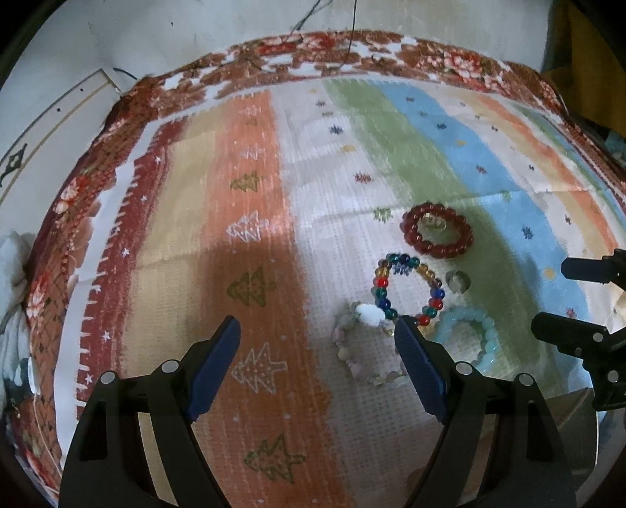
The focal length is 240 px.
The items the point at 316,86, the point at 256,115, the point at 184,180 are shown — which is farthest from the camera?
the point at 316,86

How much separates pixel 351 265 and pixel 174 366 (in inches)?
6.23

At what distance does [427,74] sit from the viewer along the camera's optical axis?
0.51m

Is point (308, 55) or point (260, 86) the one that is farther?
point (308, 55)

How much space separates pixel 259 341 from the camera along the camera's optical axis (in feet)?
0.56

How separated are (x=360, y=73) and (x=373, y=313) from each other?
590 mm

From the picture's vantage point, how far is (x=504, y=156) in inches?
11.33

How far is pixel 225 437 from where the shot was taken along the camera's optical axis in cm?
12.7

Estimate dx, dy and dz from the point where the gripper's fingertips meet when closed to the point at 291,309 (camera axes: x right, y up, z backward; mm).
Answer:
(-20, -5, -53)

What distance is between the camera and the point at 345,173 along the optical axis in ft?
0.86

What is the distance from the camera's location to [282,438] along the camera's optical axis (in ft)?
0.42

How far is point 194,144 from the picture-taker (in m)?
0.32

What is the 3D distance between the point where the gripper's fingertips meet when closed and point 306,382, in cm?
5.5

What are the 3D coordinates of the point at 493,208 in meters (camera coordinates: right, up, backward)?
(0.215, 0.061, -0.231)

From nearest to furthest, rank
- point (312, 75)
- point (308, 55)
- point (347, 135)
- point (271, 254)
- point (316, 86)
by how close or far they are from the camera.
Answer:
1. point (271, 254)
2. point (347, 135)
3. point (316, 86)
4. point (312, 75)
5. point (308, 55)

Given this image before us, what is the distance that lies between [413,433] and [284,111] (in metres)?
0.46

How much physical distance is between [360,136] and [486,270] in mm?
241

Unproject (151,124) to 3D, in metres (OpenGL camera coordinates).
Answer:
(-0.399, 0.323, -0.408)

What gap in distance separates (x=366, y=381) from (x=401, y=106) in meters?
0.45

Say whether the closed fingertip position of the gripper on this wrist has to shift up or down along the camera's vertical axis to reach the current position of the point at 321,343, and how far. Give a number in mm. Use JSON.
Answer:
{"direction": "down", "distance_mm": 27}

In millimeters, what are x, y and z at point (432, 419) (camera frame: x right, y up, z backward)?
(84, -116, -130)

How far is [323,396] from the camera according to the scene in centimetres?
14.5

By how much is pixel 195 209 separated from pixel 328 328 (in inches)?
7.81

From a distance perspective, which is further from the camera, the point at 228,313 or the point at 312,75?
the point at 312,75

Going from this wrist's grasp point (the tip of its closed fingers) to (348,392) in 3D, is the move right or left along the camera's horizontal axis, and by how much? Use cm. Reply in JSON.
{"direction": "right", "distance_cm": 2.2}

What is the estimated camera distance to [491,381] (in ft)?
0.21

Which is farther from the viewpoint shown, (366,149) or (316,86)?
(316,86)
